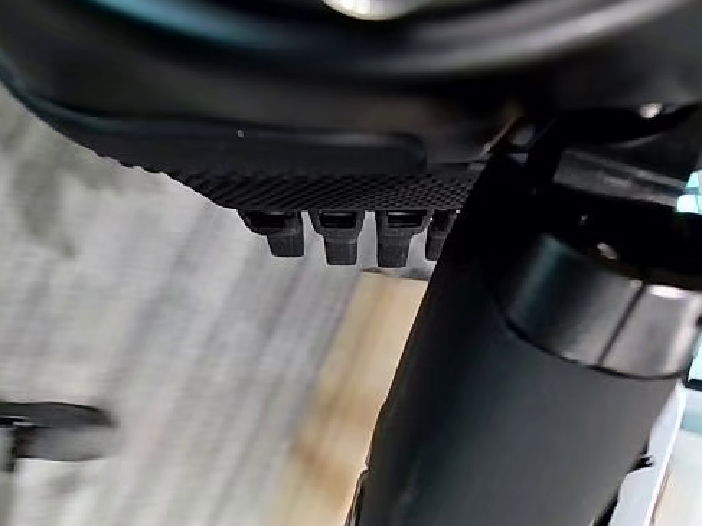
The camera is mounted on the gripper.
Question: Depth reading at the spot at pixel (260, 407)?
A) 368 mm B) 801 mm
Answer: B

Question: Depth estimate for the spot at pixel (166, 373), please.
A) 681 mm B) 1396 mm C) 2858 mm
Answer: A

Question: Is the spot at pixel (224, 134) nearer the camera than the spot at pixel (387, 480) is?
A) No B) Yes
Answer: B

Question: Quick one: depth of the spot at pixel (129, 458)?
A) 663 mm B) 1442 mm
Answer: A

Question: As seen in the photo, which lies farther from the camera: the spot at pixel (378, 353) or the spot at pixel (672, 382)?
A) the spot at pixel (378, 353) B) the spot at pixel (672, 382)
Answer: A

